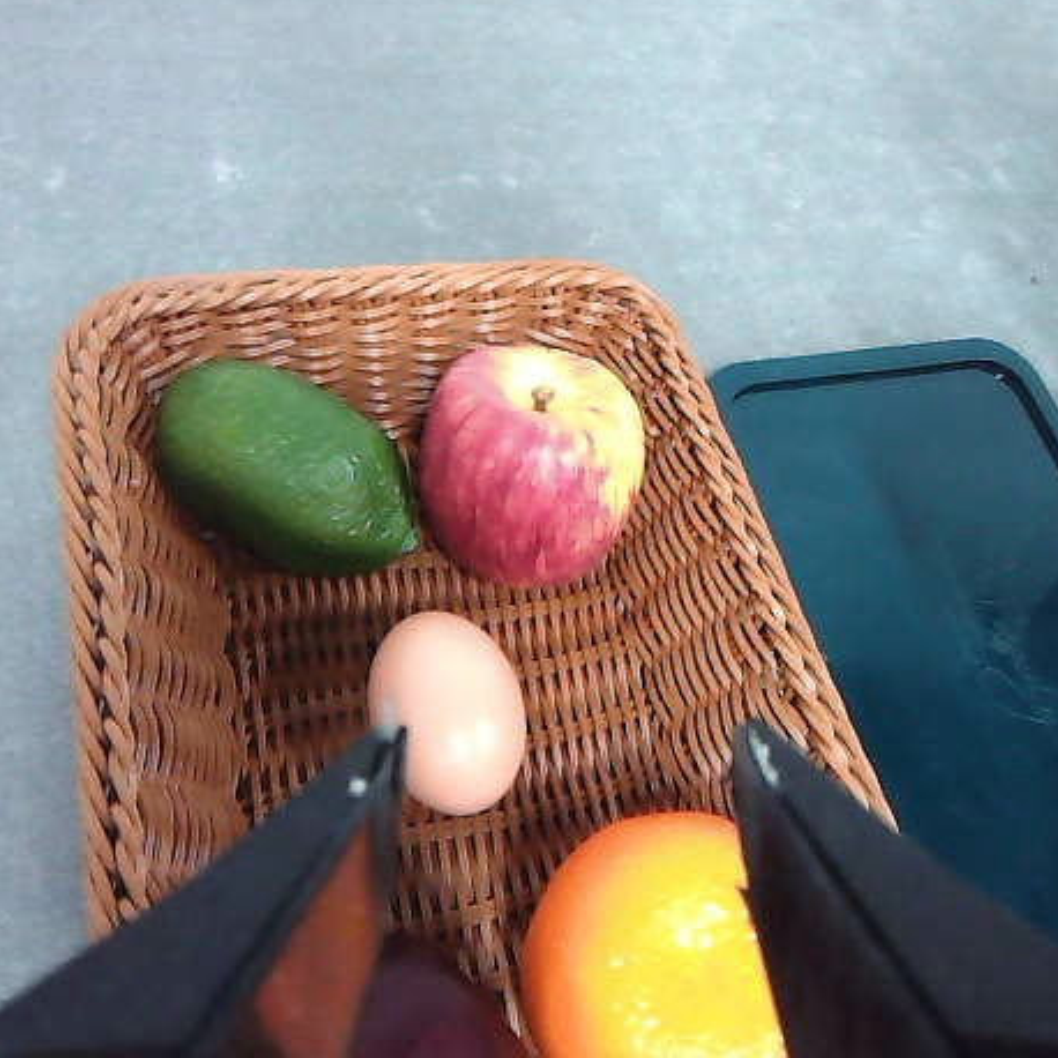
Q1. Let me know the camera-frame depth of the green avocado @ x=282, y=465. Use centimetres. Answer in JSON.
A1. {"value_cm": 30.3}

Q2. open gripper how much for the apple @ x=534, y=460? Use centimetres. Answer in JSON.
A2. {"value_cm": 6.9}

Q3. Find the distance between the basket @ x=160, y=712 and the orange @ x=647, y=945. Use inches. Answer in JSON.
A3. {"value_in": 5.4}

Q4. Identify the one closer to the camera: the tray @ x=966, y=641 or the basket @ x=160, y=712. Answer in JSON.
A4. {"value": "basket"}

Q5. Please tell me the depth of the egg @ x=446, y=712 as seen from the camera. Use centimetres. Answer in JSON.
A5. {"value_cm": 28.6}

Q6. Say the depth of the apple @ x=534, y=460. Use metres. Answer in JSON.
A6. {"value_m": 0.300}

